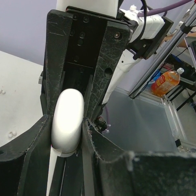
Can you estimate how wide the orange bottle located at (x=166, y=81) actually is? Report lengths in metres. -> Approx. 0.103 metres.
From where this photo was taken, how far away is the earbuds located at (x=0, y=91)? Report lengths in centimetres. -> Approx. 69.8 centimetres.
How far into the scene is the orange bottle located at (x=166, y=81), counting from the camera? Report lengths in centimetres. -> Approx. 102.4 centimetres.
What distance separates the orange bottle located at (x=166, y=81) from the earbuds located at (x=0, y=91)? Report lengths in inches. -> Approx. 35.3 inches.
